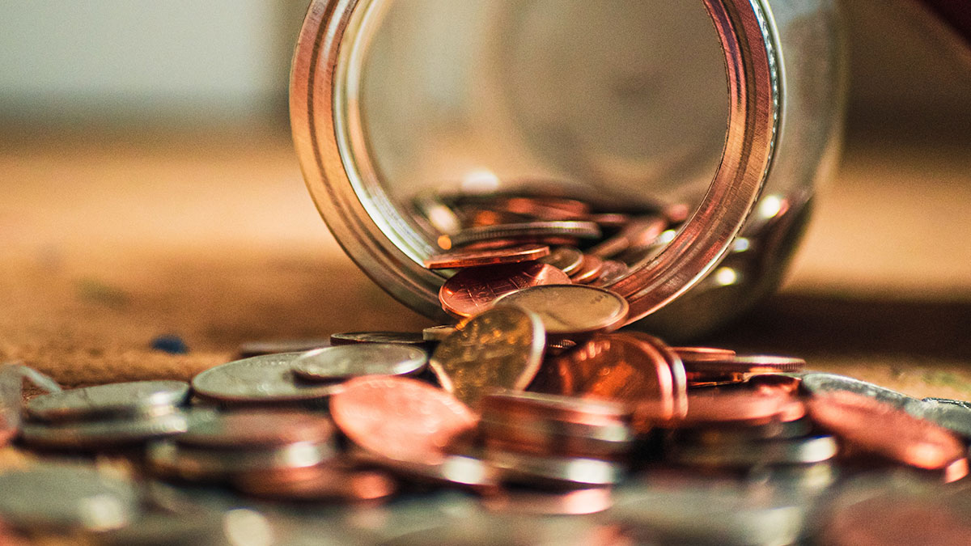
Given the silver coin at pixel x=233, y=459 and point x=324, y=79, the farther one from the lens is point x=324, y=79.
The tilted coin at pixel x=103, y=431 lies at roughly 0.161 m from the camera.
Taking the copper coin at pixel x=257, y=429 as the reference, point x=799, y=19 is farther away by 0.051 m.
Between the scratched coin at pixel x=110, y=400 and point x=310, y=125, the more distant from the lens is point x=310, y=125.
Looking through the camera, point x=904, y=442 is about 0.160 m away.
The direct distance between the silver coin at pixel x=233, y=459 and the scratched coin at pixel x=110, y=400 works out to 0.025 m.
